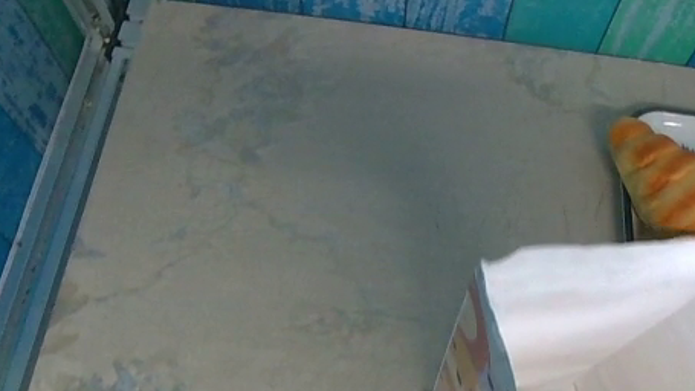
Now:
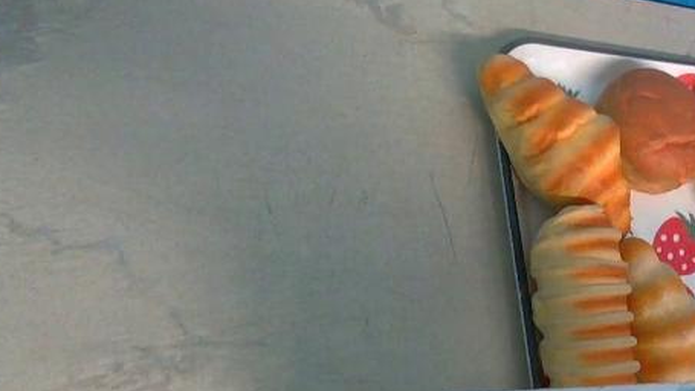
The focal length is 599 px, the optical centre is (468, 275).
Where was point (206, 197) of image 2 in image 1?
[394, 213]
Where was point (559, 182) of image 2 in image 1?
[670, 216]
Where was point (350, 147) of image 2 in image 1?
[501, 185]
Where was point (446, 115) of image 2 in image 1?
[581, 166]
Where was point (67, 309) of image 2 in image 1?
[295, 277]
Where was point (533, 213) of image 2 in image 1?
hidden
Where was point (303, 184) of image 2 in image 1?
[463, 209]
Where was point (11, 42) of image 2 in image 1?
[287, 108]
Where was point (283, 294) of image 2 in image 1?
[439, 286]
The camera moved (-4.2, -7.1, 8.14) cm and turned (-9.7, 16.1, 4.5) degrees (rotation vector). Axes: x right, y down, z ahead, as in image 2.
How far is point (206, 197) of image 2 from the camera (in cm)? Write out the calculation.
Same point in image 1: (394, 213)
Lens distortion: small
Corrected for the turn = (394, 213) rotated by (9.7, -16.1, -4.5) degrees = (196, 111)
Parallax in y = 111 - 197 = -86 px
Pixels from centre = 111 - 275 = -164 px
Depth = (focal length * move down - pixels from centre * move ahead) / parallax = (599 * (-7.1) - (-164) * 8.14) / (-86) = (-4252.9 - (-1334.96)) / (-86) = -2917.94 / (-86) = 33.9 cm
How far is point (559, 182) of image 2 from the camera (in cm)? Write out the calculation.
Same point in image 1: (670, 216)
Lens distortion: small
Corrected for the turn = (670, 216) rotated by (9.7, -16.1, -4.5) degrees = (489, 107)
Parallax in y = 107 - 182 = -75 px
Pixels from centre = 107 - 275 = -168 px
Depth = (focal length * move down - pixels from centre * move ahead) / parallax = (599 * (-7.1) - (-168) * 8.14) / (-75) = (-4252.9 - (-1367.52)) / (-75) = -2885.38 / (-75) = 38.5 cm
